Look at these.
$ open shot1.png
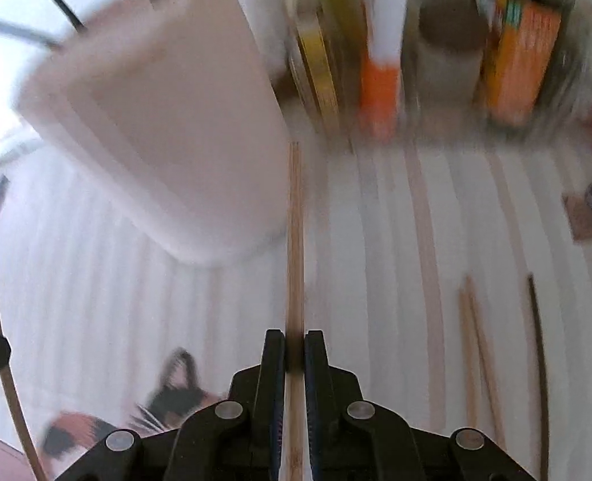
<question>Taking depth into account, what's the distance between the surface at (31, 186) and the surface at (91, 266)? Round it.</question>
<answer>Roughly 19 cm.</answer>
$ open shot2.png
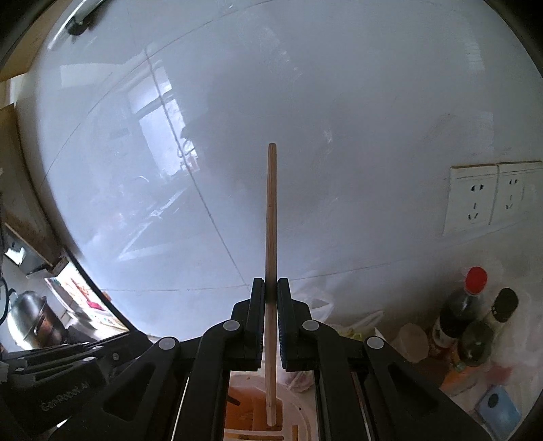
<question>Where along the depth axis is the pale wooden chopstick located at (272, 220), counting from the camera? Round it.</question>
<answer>Roughly 13 cm.</answer>
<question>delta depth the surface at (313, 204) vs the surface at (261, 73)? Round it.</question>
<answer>Roughly 6 cm.</answer>
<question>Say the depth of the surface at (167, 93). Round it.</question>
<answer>Roughly 17 cm.</answer>
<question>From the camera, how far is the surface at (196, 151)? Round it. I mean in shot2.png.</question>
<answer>Roughly 20 cm.</answer>
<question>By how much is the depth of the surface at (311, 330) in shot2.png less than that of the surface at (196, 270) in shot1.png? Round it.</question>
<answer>21 cm.</answer>
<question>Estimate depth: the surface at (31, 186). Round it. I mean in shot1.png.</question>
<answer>Roughly 36 cm.</answer>
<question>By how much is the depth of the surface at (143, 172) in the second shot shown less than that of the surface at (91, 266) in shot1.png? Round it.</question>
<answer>8 cm.</answer>
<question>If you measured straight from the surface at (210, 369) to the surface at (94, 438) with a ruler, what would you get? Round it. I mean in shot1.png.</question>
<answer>Roughly 13 cm.</answer>
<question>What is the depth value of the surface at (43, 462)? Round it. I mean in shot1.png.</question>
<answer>Roughly 23 cm.</answer>
